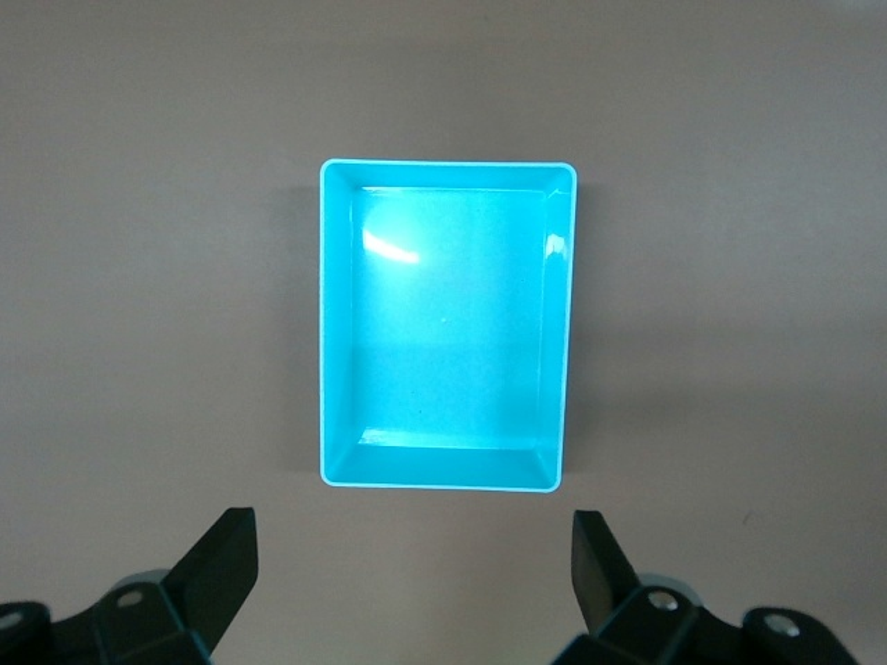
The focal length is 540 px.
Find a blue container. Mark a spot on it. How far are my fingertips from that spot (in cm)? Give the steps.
Where the fingertips would meet: at (414, 541), depth ≈ 16.4 cm
Blue container: at (448, 255), depth ≈ 61.2 cm
Forward = object depth - fingertip depth = 61.2 - 16.4 = 44.8 cm
Right of the fingertips ≈ 1.1 cm
Down from the fingertips ≈ -15.7 cm
Total distance = √(forward² + right² + down²) = √(44.8² + 1.1² + (-15.7)²) = 47.5 cm
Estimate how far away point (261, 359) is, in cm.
63.0
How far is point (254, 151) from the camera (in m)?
0.601
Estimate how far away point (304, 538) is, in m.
0.656
